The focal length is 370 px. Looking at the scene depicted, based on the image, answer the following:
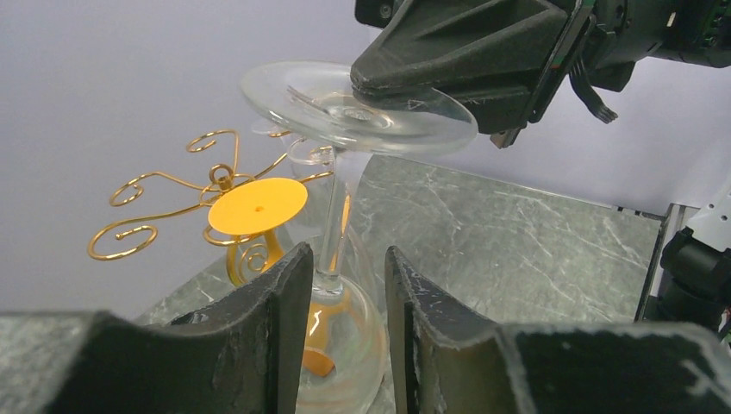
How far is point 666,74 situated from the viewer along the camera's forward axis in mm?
616

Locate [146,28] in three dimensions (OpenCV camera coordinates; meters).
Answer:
(-0.340, -0.282, 0.572)

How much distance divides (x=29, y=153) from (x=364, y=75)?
0.604m

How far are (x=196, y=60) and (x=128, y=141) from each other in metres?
0.182

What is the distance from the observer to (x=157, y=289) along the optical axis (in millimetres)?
705

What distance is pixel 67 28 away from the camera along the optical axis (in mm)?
503

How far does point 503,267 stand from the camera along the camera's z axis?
653mm

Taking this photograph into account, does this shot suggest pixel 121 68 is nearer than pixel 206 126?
Yes

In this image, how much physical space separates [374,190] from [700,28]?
2.416ft

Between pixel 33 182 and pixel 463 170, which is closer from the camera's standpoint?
pixel 33 182

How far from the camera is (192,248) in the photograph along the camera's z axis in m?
0.740

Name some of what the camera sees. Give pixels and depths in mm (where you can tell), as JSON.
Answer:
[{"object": "wine glass", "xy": [336, 198]}, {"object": "orange disc", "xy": [257, 205], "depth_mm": 282}]

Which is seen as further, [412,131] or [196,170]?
[196,170]

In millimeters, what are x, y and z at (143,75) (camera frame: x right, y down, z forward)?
(-353, -213, 588)

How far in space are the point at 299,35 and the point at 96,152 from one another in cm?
45.5

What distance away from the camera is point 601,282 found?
59.8 cm

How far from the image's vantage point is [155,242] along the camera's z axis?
0.678m

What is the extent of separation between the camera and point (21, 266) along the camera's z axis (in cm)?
53.5
